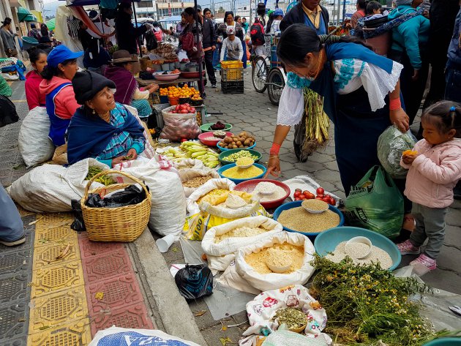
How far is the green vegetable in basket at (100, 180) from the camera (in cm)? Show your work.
Edge pixels: (87, 174), (116, 181)
Physical span ≈ 29.1 cm
Span in pixels = √((116 − 87)² + (181 − 174)²) = 30 px
Focal length ≈ 330 px
Depth = focal length × physical span / span in pixels = 330 × 29.1 / 30 = 320.1 cm
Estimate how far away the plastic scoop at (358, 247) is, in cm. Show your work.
Edge pixels: (344, 247), (371, 247)
Physical span ≈ 20.6 cm
Span in pixels = 371 − 344 = 27 px
Depth = focal length × physical span / span in pixels = 330 × 20.6 / 27 = 251.8 cm
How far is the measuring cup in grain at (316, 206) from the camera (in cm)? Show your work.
Edge pixels: (301, 205), (328, 205)
Physical span ≈ 25.2 cm
Span in pixels = 328 − 301 = 27 px
Depth = focal length × physical span / span in pixels = 330 × 25.2 / 27 = 308.0 cm
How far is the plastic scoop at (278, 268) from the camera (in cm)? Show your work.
Edge pixels: (266, 265), (291, 266)
Physical span ≈ 17.3 cm
Span in pixels = √((291 − 266)² + (266 − 265)²) = 25 px
Depth = focal length × physical span / span in pixels = 330 × 17.3 / 25 = 228.4 cm
